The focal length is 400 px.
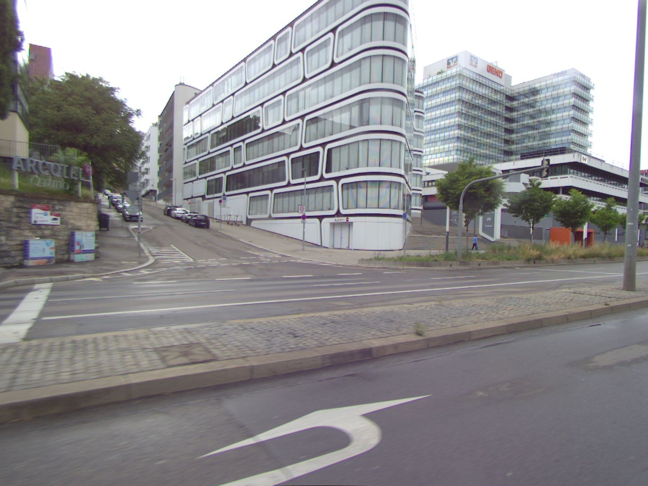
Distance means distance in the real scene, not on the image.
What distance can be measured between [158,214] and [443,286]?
153 feet

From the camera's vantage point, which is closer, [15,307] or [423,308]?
[423,308]

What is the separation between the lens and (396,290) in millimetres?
11945

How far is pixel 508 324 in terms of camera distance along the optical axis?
7033mm

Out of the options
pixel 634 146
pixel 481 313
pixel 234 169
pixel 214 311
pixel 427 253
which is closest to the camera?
pixel 481 313

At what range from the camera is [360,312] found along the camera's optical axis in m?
7.19

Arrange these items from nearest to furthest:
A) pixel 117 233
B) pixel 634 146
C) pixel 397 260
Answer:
pixel 634 146, pixel 397 260, pixel 117 233

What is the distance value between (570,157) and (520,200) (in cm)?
5472

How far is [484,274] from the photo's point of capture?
17.7 metres

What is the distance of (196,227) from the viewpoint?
4058 centimetres

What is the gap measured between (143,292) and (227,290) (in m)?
2.29

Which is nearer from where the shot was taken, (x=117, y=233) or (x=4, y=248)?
(x=4, y=248)

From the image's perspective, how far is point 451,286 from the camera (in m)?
12.9

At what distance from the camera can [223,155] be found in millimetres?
60259

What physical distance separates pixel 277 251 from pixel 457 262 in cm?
1160

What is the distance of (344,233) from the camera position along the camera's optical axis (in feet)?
125

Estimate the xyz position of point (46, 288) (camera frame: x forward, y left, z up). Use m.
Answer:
(11.59, 8.11, -1.27)

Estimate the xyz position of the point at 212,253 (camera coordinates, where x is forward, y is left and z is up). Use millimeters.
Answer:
(24191, 6795, -610)

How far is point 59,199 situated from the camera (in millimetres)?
18286

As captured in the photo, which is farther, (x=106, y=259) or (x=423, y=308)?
(x=106, y=259)

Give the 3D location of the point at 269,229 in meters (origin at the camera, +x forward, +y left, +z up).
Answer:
(46.87, 6.36, 1.47)

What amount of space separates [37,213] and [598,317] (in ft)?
67.1

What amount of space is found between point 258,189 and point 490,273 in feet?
122
